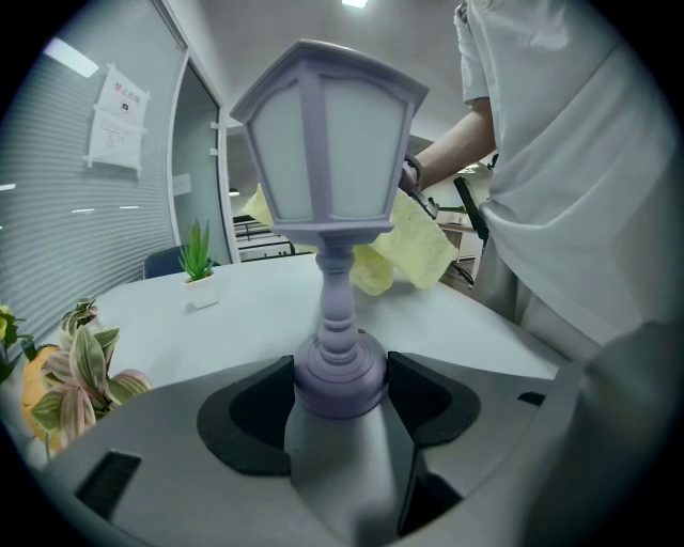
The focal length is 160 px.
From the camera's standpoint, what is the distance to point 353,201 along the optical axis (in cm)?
5.2

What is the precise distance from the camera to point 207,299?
0.209 metres

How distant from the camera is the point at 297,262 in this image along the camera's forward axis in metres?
0.425

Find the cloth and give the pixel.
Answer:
(412, 239)

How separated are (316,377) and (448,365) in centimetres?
6.7

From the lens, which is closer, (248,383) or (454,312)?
(248,383)

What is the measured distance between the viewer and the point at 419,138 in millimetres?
2260

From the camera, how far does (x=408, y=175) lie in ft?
0.553

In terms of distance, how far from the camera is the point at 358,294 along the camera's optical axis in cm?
25.0

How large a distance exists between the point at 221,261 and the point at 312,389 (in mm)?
2126

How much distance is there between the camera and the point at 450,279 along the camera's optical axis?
2.517m

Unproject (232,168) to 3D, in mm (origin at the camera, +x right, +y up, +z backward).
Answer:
(-1966, 1911, -2279)

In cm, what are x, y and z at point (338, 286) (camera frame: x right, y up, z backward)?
(-0.1, -0.6, -6.6)

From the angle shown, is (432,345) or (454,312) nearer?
(432,345)

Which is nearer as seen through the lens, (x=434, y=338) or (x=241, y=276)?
(x=434, y=338)

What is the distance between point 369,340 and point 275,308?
16.4 centimetres

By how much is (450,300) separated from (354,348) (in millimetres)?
218

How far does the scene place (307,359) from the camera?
0.276 ft
